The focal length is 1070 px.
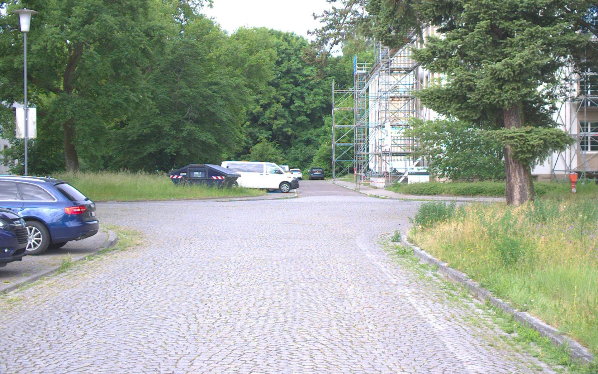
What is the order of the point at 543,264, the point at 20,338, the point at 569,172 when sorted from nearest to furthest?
the point at 20,338, the point at 543,264, the point at 569,172

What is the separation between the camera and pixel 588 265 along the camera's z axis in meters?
13.4

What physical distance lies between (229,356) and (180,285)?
5.69 metres

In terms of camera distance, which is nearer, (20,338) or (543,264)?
(20,338)

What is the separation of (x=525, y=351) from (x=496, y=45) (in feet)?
57.2

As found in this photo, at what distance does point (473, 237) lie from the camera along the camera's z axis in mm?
18991

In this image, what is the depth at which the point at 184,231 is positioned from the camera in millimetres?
26947

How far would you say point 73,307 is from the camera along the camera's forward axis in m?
12.0

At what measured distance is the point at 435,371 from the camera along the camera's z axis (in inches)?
335

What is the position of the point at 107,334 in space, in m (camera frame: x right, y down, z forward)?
(-1.75, 1.39, 9.86)

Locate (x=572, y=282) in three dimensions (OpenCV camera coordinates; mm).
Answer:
(2982, 1066, 11529)

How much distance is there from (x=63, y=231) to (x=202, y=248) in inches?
123

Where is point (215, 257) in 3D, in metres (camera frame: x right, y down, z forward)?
(-1.47, 1.33, 19.15)

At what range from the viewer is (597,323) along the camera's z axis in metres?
9.60

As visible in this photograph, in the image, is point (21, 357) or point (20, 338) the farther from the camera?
point (20, 338)

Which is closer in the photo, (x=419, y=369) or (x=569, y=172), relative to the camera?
(x=419, y=369)

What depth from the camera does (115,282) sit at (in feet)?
49.0

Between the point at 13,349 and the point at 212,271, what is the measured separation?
278 inches

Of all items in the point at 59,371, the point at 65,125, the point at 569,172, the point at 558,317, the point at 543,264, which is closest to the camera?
the point at 59,371

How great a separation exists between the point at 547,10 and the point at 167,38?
152 ft

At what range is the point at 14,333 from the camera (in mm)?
10067

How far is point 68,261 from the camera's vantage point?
61.7 feet

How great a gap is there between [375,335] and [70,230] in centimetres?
1076
